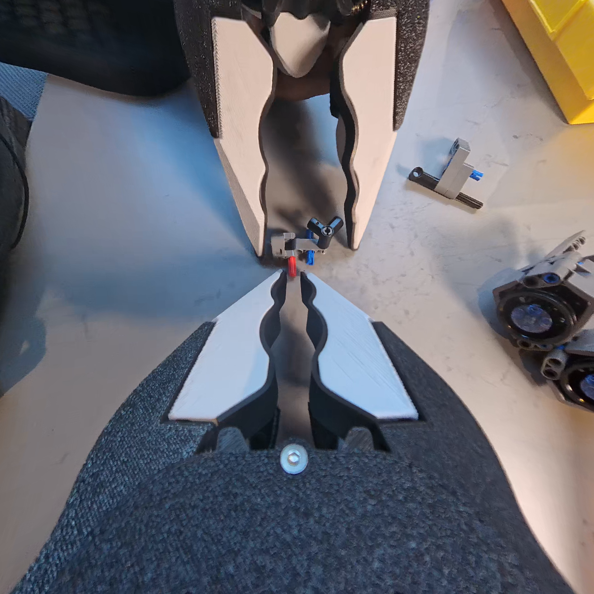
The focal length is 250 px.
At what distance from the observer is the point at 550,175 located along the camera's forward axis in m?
0.189

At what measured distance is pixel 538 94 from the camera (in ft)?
0.694

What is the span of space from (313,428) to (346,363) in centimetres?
7.7

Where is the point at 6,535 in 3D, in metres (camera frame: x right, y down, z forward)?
(-0.136, 0.111, 0.117)

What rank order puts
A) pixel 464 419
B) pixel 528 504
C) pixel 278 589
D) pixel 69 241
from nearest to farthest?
pixel 278 589, pixel 464 419, pixel 528 504, pixel 69 241

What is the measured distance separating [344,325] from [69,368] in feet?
0.502

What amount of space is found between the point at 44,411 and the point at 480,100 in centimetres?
37.1

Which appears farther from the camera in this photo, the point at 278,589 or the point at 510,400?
the point at 510,400

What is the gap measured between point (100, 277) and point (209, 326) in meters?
0.108

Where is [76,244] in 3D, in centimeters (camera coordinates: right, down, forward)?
(-13.9, -3.3, 15.7)

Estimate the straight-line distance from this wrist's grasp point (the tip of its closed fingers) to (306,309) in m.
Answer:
0.023

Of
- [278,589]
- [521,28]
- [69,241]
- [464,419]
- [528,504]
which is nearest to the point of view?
[278,589]

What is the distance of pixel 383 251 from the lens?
0.166 metres

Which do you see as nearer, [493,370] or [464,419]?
[464,419]

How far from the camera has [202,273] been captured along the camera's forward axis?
0.512 ft

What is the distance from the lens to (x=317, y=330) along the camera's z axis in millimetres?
103

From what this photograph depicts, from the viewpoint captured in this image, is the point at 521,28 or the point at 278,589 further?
the point at 521,28

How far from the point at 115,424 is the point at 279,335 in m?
0.094

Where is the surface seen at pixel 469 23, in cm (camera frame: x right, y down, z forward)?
(16.1, -25.5, 23.2)

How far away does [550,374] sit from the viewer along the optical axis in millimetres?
135

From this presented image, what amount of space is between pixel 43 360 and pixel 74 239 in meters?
0.074

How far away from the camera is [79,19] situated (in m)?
0.180

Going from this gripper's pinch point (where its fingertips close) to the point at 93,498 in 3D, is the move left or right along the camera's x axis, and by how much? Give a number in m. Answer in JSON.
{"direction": "left", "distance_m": 0.040}

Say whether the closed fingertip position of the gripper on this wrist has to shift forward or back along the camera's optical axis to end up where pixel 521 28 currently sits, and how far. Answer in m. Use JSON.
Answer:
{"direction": "forward", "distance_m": 0.072}

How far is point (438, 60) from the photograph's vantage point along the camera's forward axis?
0.714 ft

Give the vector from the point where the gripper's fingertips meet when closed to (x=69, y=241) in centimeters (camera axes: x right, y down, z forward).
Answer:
(-14.4, -2.1, 0.5)

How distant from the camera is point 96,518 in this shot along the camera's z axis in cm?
4.6
